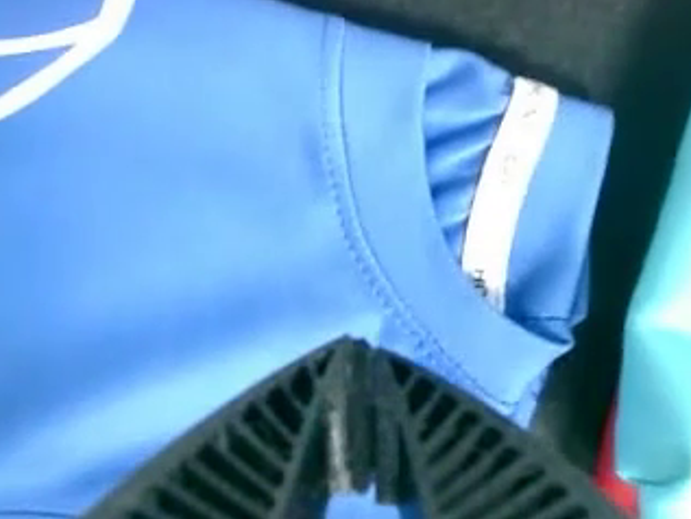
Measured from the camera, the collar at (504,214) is 23.4 centimetres away.
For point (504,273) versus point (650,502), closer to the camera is point (650,502).
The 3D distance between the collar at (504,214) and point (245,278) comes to 6.5 centimetres.
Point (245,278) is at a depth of 24.4 centimetres.
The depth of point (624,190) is 24.5 centimetres.
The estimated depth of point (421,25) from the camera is 24.0 centimetres.
